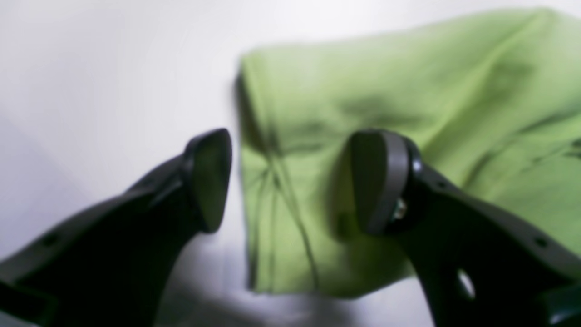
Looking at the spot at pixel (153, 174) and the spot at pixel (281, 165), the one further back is the spot at pixel (281, 165).
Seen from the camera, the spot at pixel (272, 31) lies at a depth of 10.6 centimeters.
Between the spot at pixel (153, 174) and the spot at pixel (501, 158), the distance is 14.8 centimeters.
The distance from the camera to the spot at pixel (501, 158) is 11.6 centimeters.
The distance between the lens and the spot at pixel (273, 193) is 13.1 centimeters.
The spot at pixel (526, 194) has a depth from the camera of 11.8 centimeters.
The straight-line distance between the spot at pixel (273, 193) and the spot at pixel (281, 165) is 2.5 centimeters.
